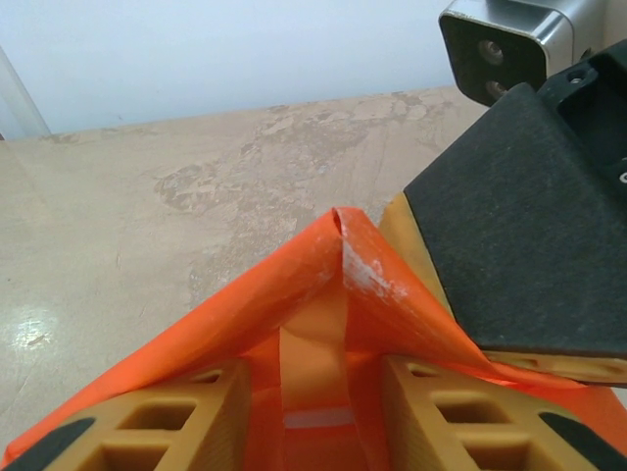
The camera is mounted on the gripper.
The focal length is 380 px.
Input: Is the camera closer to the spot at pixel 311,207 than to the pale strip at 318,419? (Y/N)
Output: N
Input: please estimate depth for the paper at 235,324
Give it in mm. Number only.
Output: 79
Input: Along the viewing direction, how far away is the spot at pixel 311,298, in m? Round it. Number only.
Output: 0.09
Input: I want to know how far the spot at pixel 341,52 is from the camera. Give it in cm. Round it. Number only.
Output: 54
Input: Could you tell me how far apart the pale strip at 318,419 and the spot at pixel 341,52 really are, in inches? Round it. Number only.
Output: 21
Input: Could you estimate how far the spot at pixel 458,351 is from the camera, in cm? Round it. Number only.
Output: 7
